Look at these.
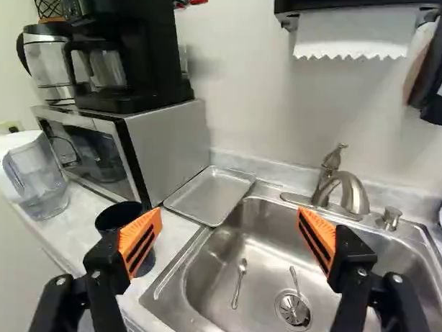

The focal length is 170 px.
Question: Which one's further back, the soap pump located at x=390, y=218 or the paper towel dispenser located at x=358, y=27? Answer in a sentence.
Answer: Between the soap pump located at x=390, y=218 and the paper towel dispenser located at x=358, y=27, the object deeper in the scene is the soap pump.

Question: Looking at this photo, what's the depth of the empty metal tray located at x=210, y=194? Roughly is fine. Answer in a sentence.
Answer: From where the picture was taken, the empty metal tray located at x=210, y=194 is about 67 centimeters away.

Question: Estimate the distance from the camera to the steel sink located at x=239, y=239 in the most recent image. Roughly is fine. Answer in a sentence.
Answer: The steel sink located at x=239, y=239 in the most recent image lies at roughly 68 centimeters from the camera.

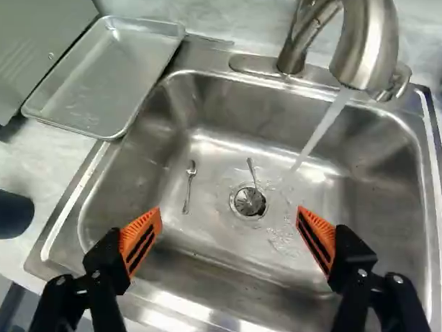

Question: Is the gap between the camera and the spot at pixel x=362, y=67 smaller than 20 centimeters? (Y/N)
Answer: Y

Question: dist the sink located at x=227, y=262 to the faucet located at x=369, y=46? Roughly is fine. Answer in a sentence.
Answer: Measured point to point, the sink located at x=227, y=262 and the faucet located at x=369, y=46 are 46 centimeters apart.

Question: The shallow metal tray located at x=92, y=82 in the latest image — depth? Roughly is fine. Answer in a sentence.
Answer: The z-distance from the camera to the shallow metal tray located at x=92, y=82 in the latest image is 39 centimeters.

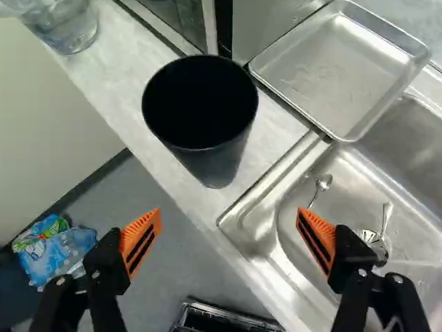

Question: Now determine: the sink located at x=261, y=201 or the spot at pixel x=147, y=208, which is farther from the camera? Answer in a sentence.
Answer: From the camera's viewpoint, the farther of the sink located at x=261, y=201 and the spot at pixel x=147, y=208 is the spot at pixel x=147, y=208.

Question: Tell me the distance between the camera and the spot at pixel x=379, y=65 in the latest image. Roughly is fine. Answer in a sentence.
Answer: Along the camera's viewing axis, the spot at pixel x=379, y=65 in the latest image is 34 centimeters out.

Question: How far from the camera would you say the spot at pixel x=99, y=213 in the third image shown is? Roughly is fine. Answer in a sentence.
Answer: Looking through the camera, the spot at pixel x=99, y=213 in the third image shown is about 112 centimeters away.

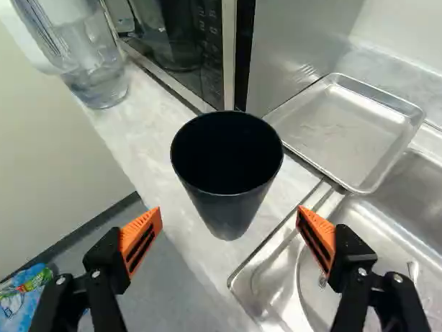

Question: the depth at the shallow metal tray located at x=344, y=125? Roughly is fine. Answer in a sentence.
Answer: Along the camera's viewing axis, the shallow metal tray located at x=344, y=125 is 38 centimeters out.

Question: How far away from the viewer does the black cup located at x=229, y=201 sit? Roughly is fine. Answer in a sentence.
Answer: Relative to the camera, the black cup located at x=229, y=201 sits at a depth of 12 centimeters.

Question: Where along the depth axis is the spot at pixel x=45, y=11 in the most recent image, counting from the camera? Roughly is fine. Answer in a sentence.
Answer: The depth of the spot at pixel x=45, y=11 in the most recent image is 26 centimeters.

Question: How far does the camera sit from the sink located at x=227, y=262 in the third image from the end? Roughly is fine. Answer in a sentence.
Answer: Seen from the camera, the sink located at x=227, y=262 in the third image from the end lies at a depth of 42 centimeters.

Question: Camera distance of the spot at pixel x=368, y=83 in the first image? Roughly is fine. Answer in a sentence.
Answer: The camera is separated from the spot at pixel x=368, y=83 in the first image by 47 centimeters.

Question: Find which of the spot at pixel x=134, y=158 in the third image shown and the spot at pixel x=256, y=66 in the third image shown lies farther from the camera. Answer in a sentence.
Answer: Seen from the camera, of the spot at pixel x=134, y=158 in the third image shown and the spot at pixel x=256, y=66 in the third image shown the further one is the spot at pixel x=134, y=158 in the third image shown.

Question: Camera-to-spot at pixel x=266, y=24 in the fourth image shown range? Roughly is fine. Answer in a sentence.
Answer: The estimated depth of the spot at pixel x=266, y=24 in the fourth image shown from the camera is 22 centimeters.

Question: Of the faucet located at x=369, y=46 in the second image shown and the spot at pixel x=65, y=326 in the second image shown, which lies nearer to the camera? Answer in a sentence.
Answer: Of the faucet located at x=369, y=46 in the second image shown and the spot at pixel x=65, y=326 in the second image shown, the lower depth value goes to the spot at pixel x=65, y=326 in the second image shown.

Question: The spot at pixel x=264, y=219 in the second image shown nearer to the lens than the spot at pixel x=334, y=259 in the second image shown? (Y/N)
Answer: N

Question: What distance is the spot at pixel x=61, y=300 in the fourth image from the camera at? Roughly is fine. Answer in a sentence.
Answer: Measured from the camera, the spot at pixel x=61, y=300 in the fourth image is 9 centimeters away.

